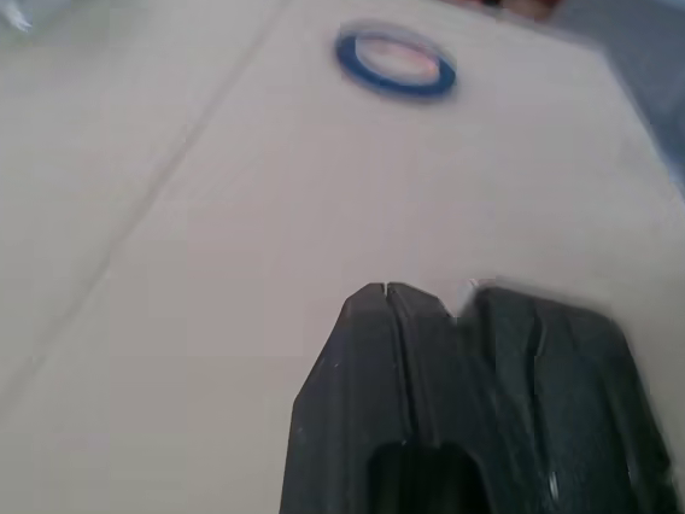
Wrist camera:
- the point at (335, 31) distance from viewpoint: 0.470 m
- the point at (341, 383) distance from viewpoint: 0.063 m
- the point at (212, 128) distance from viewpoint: 0.317 m
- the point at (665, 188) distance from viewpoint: 0.424 m
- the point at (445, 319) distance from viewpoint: 0.075 m
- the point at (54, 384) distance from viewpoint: 0.184 m
